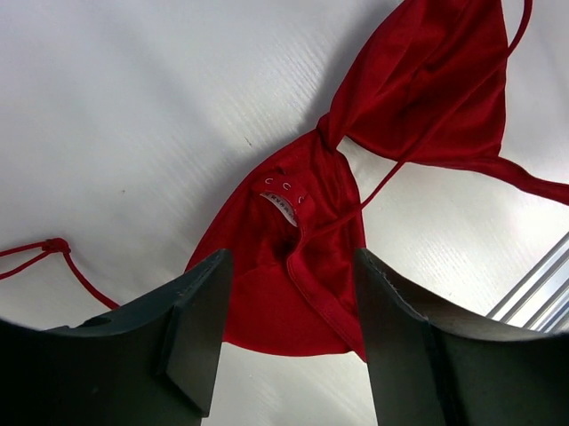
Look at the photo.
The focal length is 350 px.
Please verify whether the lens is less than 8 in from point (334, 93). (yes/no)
no
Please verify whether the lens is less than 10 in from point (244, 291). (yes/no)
yes
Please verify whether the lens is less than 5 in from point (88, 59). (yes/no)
no
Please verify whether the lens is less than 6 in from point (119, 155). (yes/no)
no
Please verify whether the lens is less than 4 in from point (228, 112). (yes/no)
no
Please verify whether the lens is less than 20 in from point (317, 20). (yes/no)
yes
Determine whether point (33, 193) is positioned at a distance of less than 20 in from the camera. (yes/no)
yes
